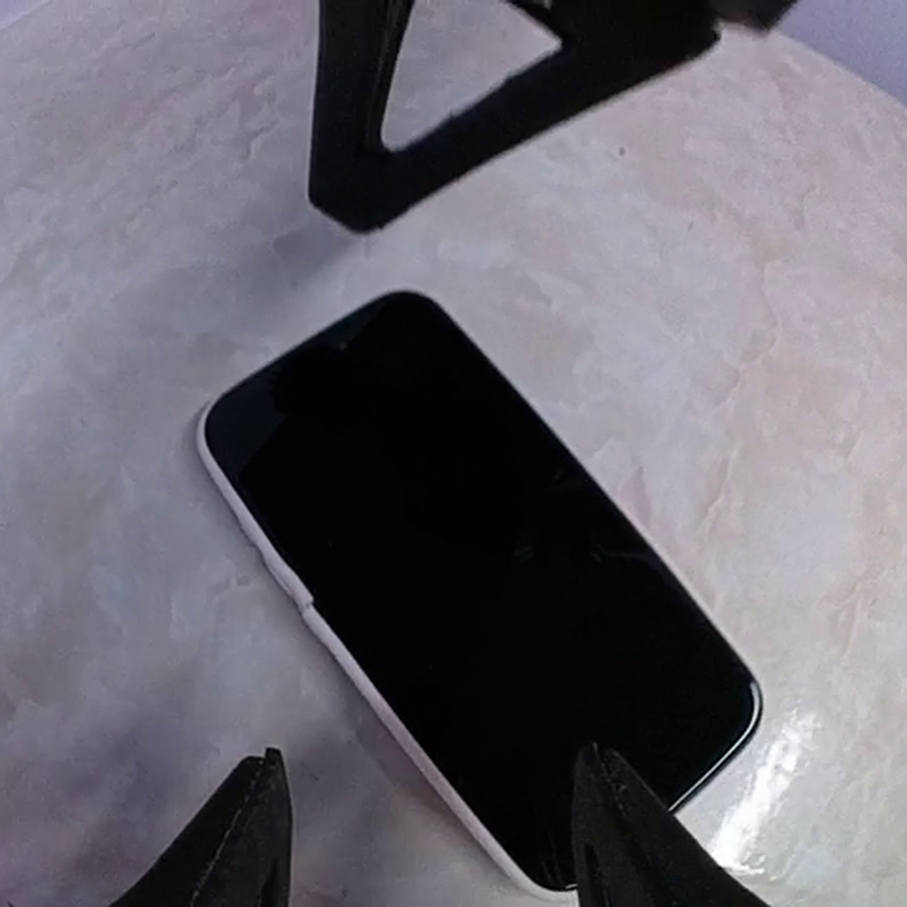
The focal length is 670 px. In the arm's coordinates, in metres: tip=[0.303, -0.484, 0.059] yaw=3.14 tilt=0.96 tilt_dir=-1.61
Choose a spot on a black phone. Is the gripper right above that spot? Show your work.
Black phone: pixel (514, 628)
Spot straight below the gripper: (421, 785)
Offset right in the picture ≈ 0.022 m
Offset up in the picture ≈ 0.035 m
Picture right, in the arm's axes = (cos(yaw), sin(yaw)) = (cos(3.14), sin(3.14)) = (-1.000, 0.002)
Picture up, in the arm's axes = (-sin(yaw), cos(yaw)) = (-0.002, -1.000)
Move = offset right × picture right + offset up × picture up = 0.022 × (-1.000, 0.002) + 0.035 × (-0.002, -1.000) = (-0.022, -0.035) m
Goal = tip + move = (0.303, -0.484) + (-0.022, -0.035) = (0.281, -0.519) m
Distance to move = √((-0.022)² + (-0.035)²) = 0.041 m
Lined up (within 0.02 m)? 0.041 ≥ 0.02, so no
